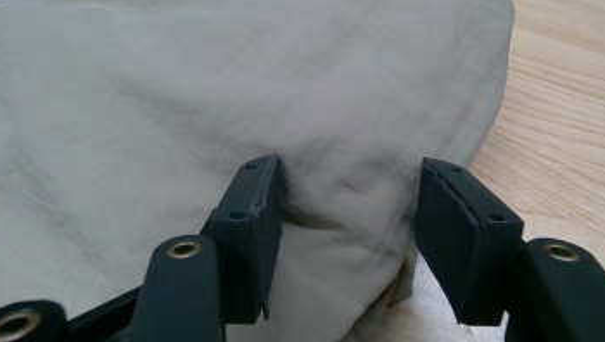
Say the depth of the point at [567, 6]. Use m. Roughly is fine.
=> 0.19 m.
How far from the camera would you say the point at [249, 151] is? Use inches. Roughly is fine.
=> 4 in.
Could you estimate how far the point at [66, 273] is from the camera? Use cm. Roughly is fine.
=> 10 cm.
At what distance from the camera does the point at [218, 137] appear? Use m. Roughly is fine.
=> 0.11 m.
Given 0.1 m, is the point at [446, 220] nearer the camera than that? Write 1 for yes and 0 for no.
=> 1
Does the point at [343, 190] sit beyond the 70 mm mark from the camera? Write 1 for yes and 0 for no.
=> 1
